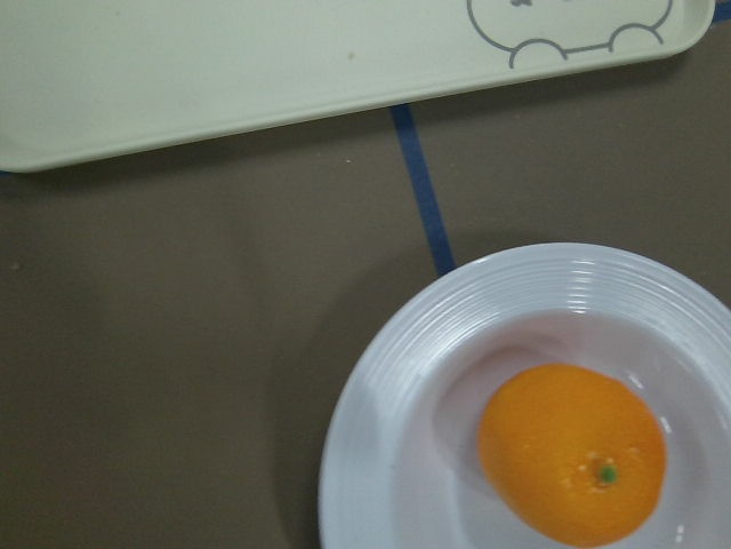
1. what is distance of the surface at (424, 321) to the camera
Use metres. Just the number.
0.237
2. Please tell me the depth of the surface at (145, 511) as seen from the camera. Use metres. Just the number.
0.246
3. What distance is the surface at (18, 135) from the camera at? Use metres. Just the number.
0.251
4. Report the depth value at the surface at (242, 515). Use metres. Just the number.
0.250
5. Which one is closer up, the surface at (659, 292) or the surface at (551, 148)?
surface at (659, 292)
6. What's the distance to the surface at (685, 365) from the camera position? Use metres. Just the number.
0.246
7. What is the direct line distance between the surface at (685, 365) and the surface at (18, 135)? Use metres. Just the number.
0.332
